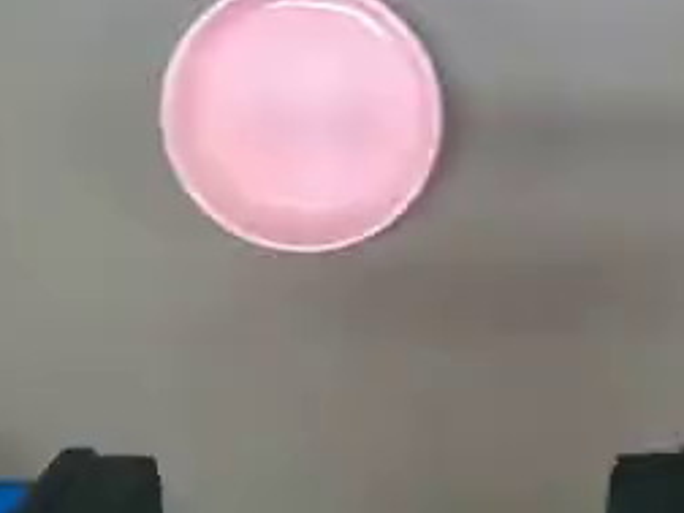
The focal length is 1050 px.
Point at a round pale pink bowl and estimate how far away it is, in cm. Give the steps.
Pixel: (302, 115)
Edge pixels: (161, 114), (443, 114)
Size in the image = 443 − 161 = 282 px
True size ≈ 13.7 cm
Depth = focal length × true size ÷ size in the image = 1050 × 13.7 ÷ 282 = 51.0 cm
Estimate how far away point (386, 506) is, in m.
0.604
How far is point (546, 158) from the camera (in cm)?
56.5
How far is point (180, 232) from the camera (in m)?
0.574
